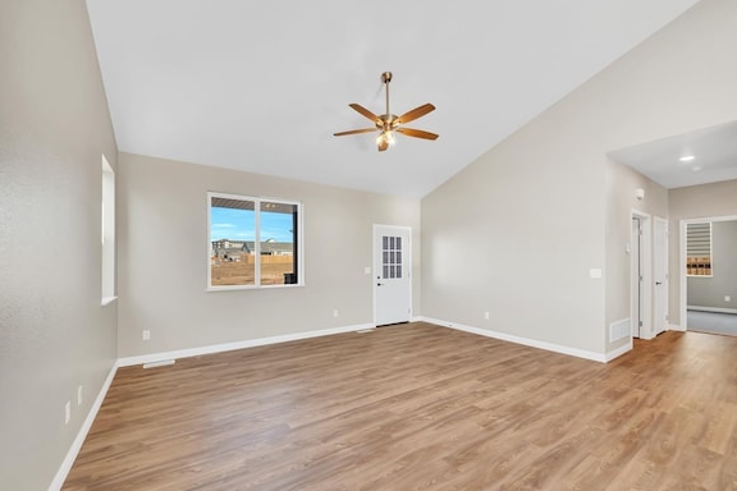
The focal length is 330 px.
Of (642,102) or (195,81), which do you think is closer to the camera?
(195,81)

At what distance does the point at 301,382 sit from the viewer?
3588mm

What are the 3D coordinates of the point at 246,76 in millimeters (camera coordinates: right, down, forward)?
(-1290, -1778, 3360)

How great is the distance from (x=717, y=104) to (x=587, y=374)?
3.27 meters

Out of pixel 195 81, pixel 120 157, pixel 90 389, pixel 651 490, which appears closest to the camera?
pixel 651 490

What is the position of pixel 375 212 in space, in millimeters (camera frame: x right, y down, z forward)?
(117, -652, 6491)

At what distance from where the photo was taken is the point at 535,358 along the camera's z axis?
4.59 meters

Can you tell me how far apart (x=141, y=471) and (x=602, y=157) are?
5.81m

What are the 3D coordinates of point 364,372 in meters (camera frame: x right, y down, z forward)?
(-0.07, 1.52, 3.94)

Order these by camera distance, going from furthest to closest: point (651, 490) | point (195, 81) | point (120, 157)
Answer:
point (120, 157), point (195, 81), point (651, 490)

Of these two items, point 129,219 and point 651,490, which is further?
point 129,219

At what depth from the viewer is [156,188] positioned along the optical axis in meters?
4.25

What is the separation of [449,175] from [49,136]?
581cm

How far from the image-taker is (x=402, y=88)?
13.2 feet

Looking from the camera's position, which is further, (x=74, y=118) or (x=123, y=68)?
(x=123, y=68)

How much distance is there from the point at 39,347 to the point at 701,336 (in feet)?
28.3

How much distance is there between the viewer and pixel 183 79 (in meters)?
3.23

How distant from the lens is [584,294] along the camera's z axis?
4.68 meters

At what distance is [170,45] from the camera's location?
286 cm

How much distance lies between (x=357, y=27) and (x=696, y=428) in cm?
456

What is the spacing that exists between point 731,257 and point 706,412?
7.70 metres

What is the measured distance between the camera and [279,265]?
5.38m

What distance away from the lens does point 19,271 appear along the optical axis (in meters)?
1.47
